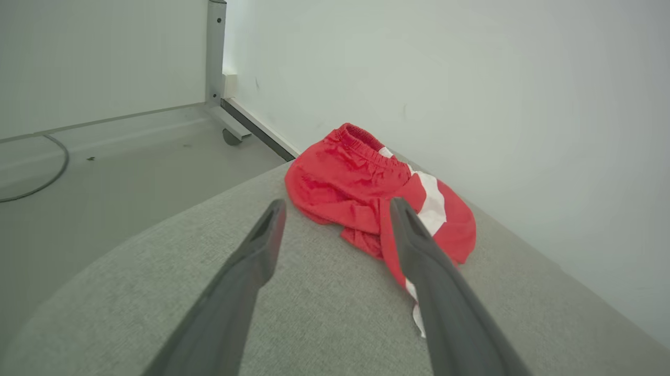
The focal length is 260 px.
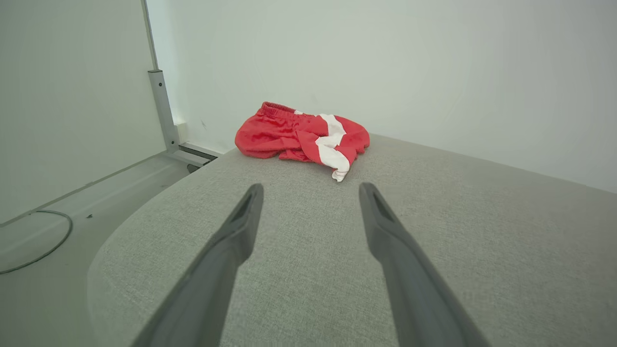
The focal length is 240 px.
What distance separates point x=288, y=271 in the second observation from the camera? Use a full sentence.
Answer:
The camera is separated from point x=288, y=271 in the second observation by 0.225 m.
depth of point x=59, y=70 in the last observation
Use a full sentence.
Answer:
Point x=59, y=70 in the last observation is at a depth of 0.567 m.
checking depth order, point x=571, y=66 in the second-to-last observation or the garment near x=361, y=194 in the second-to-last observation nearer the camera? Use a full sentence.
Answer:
Of the two, point x=571, y=66 in the second-to-last observation and the garment near x=361, y=194 in the second-to-last observation, the one nearest the camera is the garment near x=361, y=194 in the second-to-last observation.
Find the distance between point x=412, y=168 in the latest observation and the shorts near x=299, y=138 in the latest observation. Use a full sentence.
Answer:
The estimated distance from the shorts near x=299, y=138 in the latest observation to point x=412, y=168 in the latest observation is 0.193 m.
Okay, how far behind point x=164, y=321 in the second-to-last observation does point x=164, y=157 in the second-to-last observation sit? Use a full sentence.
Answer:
The front-to-back separation from point x=164, y=321 in the second-to-last observation back to point x=164, y=157 in the second-to-last observation is 0.554 m.
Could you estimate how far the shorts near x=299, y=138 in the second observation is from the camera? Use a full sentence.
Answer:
The distance between the lens and the shorts near x=299, y=138 in the second observation is 0.386 m.
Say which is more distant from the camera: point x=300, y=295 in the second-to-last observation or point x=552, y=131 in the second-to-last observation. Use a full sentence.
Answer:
Of point x=300, y=295 in the second-to-last observation and point x=552, y=131 in the second-to-last observation, the camera is farther from point x=552, y=131 in the second-to-last observation.
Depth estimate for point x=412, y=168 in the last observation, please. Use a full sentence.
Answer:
Point x=412, y=168 in the last observation lies at roughly 0.383 m from the camera.
